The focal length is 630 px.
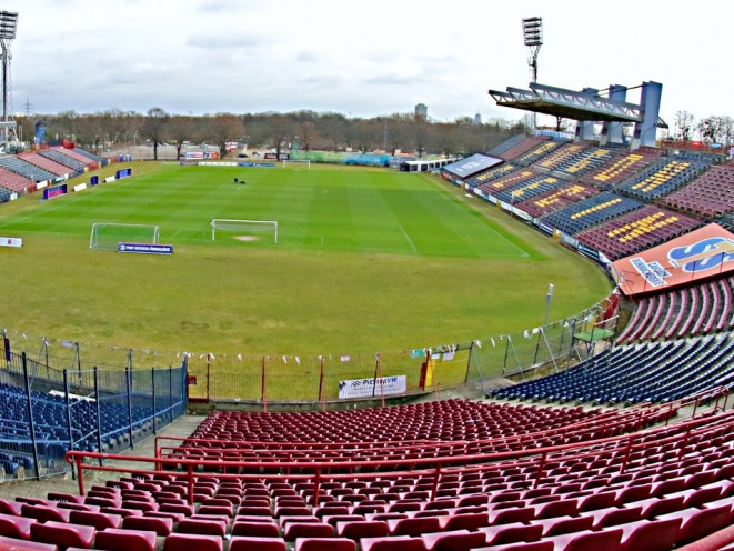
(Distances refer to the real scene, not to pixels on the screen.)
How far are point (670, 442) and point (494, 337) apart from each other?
778 inches

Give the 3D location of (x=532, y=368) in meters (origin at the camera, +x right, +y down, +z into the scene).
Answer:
(7.20, 4.05, 27.64)

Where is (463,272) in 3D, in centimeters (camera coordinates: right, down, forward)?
(665, -19, 4357)

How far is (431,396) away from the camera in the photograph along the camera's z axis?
25101 mm

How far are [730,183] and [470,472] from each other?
2110 inches

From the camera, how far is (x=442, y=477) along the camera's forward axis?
1144 cm

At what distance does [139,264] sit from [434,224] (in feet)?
98.5

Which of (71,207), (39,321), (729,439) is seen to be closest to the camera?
(729,439)

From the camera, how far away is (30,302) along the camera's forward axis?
105 ft

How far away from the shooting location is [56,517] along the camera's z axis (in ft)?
21.2

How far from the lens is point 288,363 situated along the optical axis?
26251 mm

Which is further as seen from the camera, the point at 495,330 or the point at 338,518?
the point at 495,330

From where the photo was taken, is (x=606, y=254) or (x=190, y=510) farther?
(x=606, y=254)

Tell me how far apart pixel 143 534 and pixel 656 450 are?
29.8 feet

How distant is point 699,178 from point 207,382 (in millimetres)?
53249

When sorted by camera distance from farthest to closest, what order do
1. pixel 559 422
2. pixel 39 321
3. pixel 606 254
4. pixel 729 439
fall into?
1. pixel 606 254
2. pixel 39 321
3. pixel 559 422
4. pixel 729 439

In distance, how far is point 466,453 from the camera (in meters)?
13.4

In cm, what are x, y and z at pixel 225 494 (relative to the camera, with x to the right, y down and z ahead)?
(-220, 342, 969)

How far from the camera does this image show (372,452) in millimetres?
13702

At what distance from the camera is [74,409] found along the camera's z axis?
18.3m

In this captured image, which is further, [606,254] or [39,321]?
[606,254]

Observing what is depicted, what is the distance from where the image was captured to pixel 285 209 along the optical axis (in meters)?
66.7

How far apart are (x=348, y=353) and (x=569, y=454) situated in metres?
15.8
